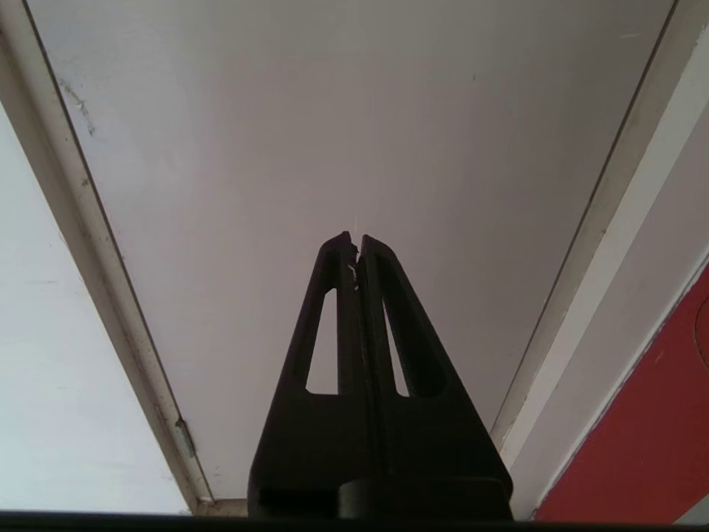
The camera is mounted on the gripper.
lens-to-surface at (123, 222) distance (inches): 19.1
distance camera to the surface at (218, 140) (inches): 17.2
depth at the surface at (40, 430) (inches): 26.9
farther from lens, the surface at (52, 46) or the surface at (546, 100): surface at (546, 100)
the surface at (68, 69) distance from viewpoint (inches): 15.1
